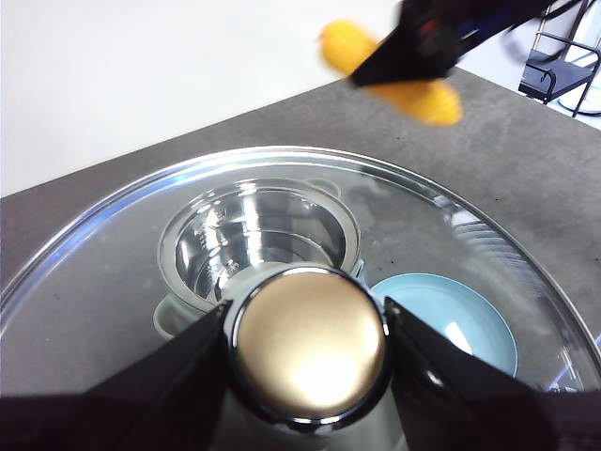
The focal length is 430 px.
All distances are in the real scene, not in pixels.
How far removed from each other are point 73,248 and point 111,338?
1.299ft

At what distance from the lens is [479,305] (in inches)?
22.75

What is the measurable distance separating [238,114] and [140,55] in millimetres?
263

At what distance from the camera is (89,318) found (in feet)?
1.793

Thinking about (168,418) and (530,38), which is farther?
(530,38)

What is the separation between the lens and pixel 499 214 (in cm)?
72.7

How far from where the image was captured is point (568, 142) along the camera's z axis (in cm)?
87.7

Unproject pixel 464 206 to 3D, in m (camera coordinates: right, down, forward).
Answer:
(0.075, -0.009, 0.204)

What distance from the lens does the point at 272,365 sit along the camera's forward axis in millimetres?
99

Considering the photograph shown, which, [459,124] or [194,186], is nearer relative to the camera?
[194,186]

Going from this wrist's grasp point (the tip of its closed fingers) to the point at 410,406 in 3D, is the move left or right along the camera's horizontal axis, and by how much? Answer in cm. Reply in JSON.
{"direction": "right", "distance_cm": 2.4}

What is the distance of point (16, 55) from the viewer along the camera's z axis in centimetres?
64.6

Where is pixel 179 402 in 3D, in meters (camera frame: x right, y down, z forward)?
(-0.026, 0.036, 0.086)

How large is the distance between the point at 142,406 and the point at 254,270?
133mm

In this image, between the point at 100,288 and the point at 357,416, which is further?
the point at 100,288

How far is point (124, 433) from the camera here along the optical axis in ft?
0.217

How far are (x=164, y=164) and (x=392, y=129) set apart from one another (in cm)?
47.9

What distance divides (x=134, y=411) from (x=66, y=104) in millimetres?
807

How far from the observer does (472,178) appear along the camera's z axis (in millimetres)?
794

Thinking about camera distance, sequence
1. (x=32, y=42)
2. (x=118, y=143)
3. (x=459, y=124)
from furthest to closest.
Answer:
(x=459, y=124)
(x=118, y=143)
(x=32, y=42)

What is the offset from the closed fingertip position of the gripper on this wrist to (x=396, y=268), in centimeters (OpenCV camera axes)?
(13.5, 3.7, 51.0)

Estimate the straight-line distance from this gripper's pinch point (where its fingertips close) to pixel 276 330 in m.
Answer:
0.030

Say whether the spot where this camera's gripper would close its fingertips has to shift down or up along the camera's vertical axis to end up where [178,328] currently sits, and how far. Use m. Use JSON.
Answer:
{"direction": "down", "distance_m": 0.060}

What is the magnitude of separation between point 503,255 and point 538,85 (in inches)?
77.59

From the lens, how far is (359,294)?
0.110 m

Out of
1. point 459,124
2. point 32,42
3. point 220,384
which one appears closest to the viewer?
point 220,384

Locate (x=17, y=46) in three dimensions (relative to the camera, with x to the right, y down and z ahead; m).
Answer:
(-0.437, -0.271, 0.641)
